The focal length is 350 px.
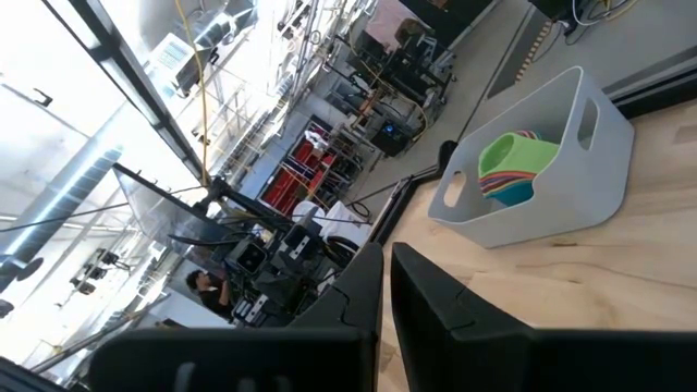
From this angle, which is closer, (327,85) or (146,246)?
(146,246)

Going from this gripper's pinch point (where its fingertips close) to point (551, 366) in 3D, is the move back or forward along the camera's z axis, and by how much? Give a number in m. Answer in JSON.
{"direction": "back", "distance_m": 0.072}

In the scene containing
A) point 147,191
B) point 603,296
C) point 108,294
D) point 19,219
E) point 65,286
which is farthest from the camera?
point 108,294

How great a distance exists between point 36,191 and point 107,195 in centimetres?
67.1

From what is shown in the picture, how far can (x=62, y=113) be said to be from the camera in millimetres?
2594

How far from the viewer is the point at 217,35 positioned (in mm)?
3118

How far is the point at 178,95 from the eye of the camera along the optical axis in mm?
3007

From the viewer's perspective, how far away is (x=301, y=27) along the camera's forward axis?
166.57 inches

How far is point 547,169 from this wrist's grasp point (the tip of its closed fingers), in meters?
0.230

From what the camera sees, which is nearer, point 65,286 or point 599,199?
point 599,199

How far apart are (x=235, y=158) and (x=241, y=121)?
1.461 feet

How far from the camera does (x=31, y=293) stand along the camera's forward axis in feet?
9.652

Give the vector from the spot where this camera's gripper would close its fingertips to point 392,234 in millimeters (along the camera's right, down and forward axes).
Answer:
(81, 62, 682)

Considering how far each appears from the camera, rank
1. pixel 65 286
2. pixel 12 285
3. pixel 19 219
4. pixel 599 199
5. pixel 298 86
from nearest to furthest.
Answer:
pixel 599 199, pixel 19 219, pixel 12 285, pixel 65 286, pixel 298 86

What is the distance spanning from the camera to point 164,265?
4089 mm

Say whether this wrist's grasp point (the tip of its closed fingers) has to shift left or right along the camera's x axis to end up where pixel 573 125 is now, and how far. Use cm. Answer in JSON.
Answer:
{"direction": "right", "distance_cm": 17.4}

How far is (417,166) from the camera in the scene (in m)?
4.035

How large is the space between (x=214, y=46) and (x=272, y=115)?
4.276ft

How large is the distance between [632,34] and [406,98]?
2.717 m

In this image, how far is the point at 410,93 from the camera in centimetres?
461.6

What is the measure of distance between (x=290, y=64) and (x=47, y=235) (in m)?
3.002

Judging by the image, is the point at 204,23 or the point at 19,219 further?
the point at 204,23

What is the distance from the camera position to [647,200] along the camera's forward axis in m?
0.283

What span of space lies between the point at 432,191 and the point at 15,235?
10.194ft

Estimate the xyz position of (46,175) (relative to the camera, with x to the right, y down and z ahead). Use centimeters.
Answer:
(-239.9, -18.1, 273.7)

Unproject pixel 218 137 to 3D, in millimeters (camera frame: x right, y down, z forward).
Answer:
(-1561, -716, 4115)

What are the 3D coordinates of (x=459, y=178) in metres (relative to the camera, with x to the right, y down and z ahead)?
(0.157, -0.030, 0.514)
